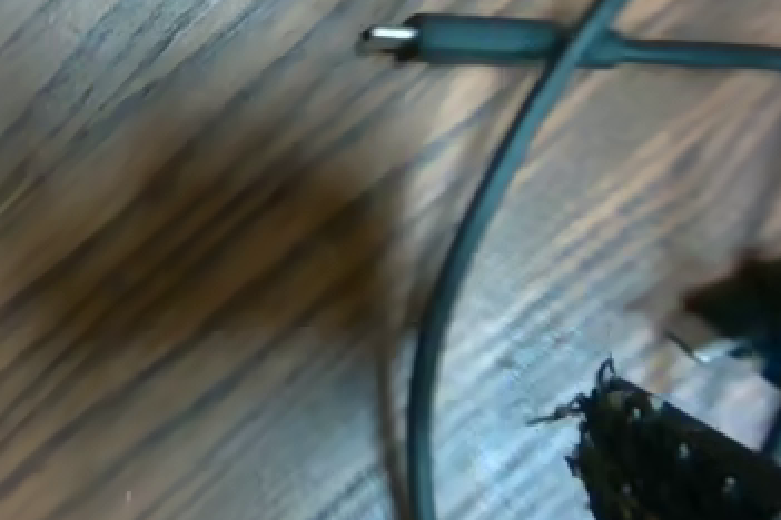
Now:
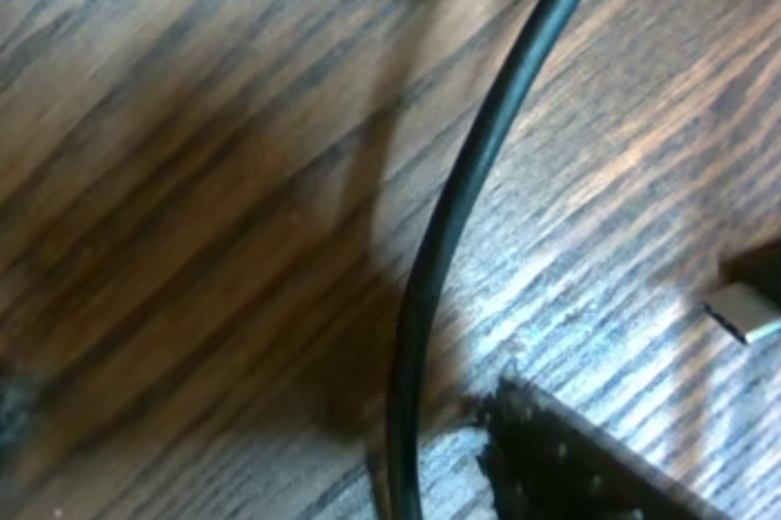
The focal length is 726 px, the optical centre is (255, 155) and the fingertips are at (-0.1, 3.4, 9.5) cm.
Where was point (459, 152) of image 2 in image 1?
[470, 200]
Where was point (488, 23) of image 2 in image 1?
[492, 96]
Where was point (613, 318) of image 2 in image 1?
[592, 341]
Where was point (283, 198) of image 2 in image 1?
[324, 234]
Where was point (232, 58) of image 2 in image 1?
[288, 119]
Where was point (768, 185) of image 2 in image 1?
[720, 234]
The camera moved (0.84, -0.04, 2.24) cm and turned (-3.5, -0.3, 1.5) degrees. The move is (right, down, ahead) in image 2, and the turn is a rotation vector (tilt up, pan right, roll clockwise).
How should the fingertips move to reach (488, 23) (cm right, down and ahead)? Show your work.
Same point in image 1: (492, 96)
Lens distortion: small
With the camera's turn undone = (492, 96) rotated by (3.5, 0.3, -1.5) degrees = (496, 45)
Shift in y = 45 - 23 = 22 px
Pixels from centre = 45 - 155 = -110 px
Depth = (focal length · move down - pixels from centre · move ahead) / shift = (726 · (-0.04) - (-110) · 2.24) / 22 = (-29.04 - (-246.4)) / 22 = 217.36 / 22 = 9.9 cm
Right of the camera = (x - centre x) · depth / focal length = (488 - 255) · 9.9 / 726 = 3.2 cm
Down from the camera = (y - centre y) · depth / focal length = (23 - 155) · 9.9 / 726 = -1.8 cm
From the fingertips = (right, down, depth) - fingertips = (3.2, -1.8, 9.9) - (-0.1, 3.4, 9.5) = (3.3, -5.2, 0.4) cm
Between the fingers? no
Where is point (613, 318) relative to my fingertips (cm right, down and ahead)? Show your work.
Same point in image 1: (592, 341)
Lens distortion: small
With the camera's turn undone = (592, 341) rotated by (3.5, 0.3, -1.5) degrees = (596, 286)
Shift in y = 286 - 318 = -32 px
Pixels from centre = 286 - 155 = 131 px
Depth = (focal length · move down - pixels from centre · move ahead) / shift = (726 · (-0.04) - 131 · 2.24) / (-32) = (-29.04 - 293.44) / (-32) = -322.48 / (-32) = 10.1 cm
Right of the camera = (x - centre x) · depth / focal length = (613 - 255) · 10.1 / 726 = 5.0 cm
Down from the camera = (y - centre y) · depth / focal length = (318 - 155) · 10.1 / 726 = 2.3 cm
From the fingertips = (right, down, depth) - fingertips = (5.0, 2.3, 10.1) - (-0.1, 3.4, 9.5) = (5.1, -1.1, 0.6) cm
Between the fingers? no
